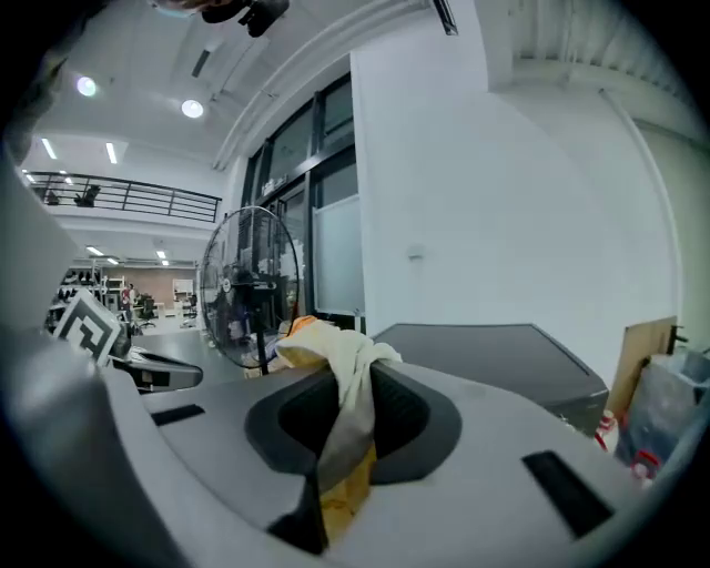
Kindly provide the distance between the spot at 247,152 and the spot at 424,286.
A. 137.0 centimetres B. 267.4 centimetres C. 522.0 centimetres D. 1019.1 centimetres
C.
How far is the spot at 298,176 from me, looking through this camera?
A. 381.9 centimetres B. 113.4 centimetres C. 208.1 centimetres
C.
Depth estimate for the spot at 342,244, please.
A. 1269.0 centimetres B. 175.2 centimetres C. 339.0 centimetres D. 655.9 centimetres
B.
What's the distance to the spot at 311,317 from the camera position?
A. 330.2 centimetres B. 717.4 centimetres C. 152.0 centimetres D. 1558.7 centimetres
C.
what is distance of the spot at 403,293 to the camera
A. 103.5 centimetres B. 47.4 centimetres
A.
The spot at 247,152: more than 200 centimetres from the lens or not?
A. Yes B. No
A.
